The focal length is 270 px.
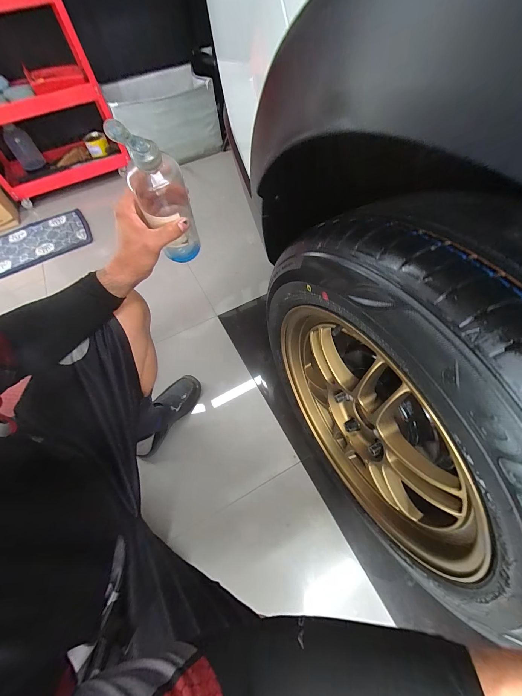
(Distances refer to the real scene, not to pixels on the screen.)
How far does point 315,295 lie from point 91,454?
0.433m

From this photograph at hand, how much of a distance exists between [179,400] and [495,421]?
30.69 inches

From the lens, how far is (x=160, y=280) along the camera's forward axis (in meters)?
1.964

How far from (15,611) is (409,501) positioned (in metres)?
0.518

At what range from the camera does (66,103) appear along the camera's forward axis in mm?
1505

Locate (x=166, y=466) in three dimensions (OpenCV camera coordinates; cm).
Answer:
(-28.4, 35.4, 80.5)

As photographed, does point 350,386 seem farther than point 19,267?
No

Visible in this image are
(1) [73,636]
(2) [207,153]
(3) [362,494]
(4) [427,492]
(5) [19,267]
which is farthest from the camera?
(2) [207,153]

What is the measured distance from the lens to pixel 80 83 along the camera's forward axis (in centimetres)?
141.0

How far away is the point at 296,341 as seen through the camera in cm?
58.6

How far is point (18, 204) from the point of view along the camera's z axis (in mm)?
1641

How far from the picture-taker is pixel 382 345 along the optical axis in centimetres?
28.0

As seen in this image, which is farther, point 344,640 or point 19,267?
point 19,267

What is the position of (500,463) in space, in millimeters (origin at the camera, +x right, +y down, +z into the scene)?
(186, 89, 208)

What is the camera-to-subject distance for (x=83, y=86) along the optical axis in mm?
1409

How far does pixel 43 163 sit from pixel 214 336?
69.88 inches

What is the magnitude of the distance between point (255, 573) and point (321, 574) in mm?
162

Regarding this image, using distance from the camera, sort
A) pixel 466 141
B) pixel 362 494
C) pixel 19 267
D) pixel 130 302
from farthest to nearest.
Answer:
1. pixel 19 267
2. pixel 362 494
3. pixel 130 302
4. pixel 466 141

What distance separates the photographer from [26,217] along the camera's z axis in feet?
5.566

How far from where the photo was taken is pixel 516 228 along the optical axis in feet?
0.767

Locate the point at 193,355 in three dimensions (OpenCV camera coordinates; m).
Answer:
(-0.260, 0.028, 1.037)

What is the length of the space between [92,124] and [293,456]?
2378mm

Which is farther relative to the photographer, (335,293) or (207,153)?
(207,153)
